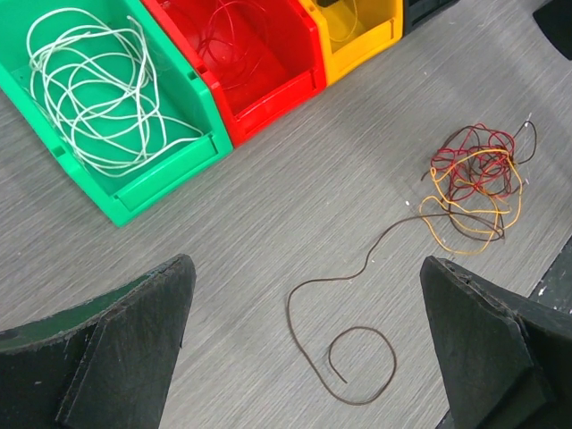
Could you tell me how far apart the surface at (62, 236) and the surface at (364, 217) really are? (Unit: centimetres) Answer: Roughly 28.6 centimetres
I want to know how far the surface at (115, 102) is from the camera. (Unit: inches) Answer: Roughly 14.2 inches
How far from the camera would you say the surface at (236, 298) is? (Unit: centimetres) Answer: Roughly 37.0 centimetres
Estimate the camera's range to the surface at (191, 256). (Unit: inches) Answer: Roughly 14.5 inches
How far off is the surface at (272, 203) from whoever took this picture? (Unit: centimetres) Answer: Roughly 39.6 centimetres
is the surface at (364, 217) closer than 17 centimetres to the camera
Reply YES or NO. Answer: NO
